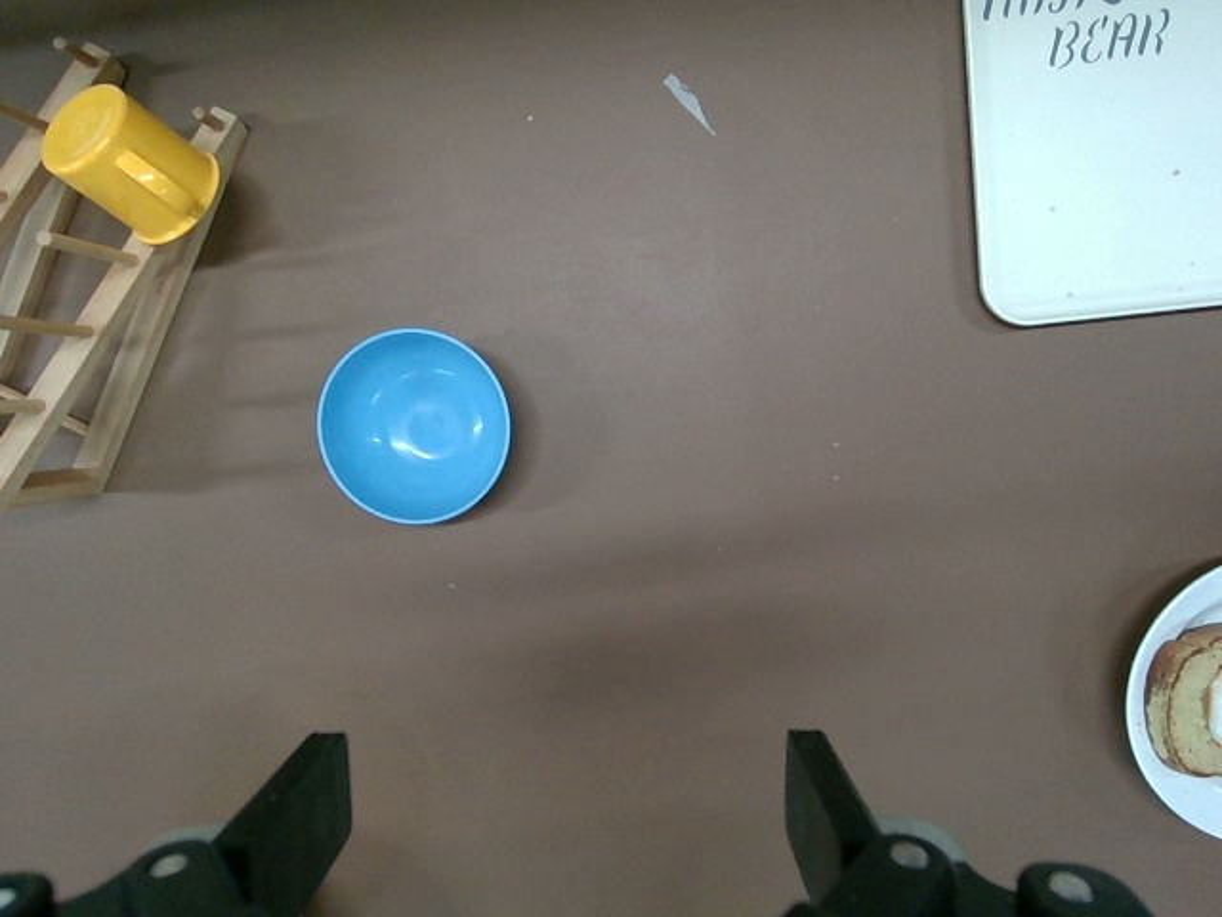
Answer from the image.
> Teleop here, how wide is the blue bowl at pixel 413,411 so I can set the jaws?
5.3 inches
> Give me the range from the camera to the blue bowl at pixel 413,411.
21.6 inches
